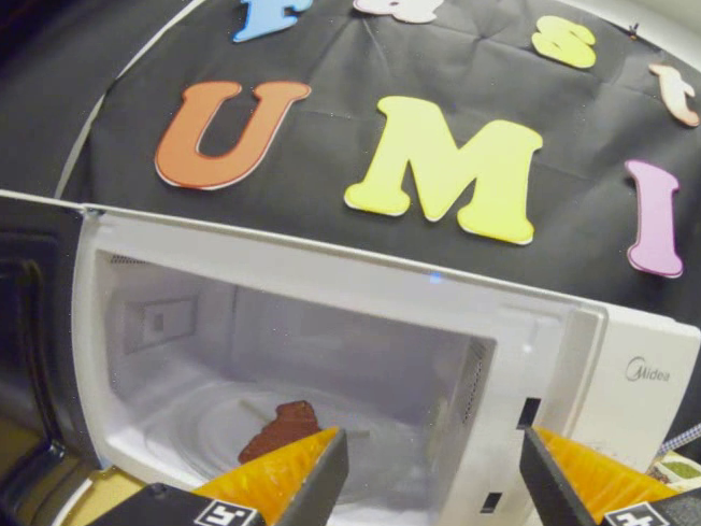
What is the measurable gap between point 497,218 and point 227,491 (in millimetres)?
612

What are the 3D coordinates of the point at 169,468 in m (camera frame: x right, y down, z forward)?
(-0.156, 0.170, 0.196)

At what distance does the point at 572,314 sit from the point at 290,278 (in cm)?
14.9

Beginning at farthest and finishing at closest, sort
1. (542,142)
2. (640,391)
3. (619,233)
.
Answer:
1. (542,142)
2. (619,233)
3. (640,391)

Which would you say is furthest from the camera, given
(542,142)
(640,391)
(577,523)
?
(542,142)

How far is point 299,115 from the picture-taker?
63.2 centimetres

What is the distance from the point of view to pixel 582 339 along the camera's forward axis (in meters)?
0.136

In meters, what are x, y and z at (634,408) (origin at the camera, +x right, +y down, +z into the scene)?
(0.147, 0.085, 0.117)

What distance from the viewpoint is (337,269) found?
169 mm

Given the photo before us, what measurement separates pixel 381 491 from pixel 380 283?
0.641ft

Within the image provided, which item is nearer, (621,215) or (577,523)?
(577,523)

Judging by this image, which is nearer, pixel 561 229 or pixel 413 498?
pixel 413 498

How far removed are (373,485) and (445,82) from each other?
806mm

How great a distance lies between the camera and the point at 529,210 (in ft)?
1.893

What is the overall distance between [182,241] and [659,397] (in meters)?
0.288

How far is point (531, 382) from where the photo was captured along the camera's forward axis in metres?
0.152

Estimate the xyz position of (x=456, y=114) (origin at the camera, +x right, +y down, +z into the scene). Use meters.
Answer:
(0.200, -0.358, 0.628)

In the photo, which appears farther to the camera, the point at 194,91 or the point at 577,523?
the point at 194,91

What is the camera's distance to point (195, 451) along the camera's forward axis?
0.763 feet

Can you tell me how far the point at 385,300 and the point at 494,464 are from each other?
5.08 inches

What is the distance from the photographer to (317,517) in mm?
90

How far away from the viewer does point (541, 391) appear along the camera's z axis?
15.0cm

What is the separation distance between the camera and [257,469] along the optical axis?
0.337 feet
